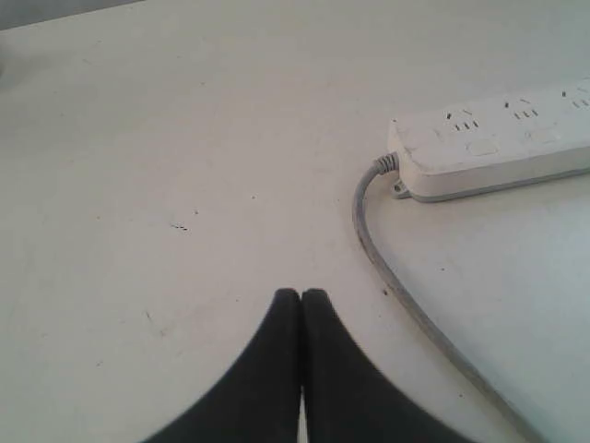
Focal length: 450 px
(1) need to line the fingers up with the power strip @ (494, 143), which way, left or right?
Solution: The power strip @ (494, 143)? right.
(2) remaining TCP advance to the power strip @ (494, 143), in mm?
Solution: Still 188mm.
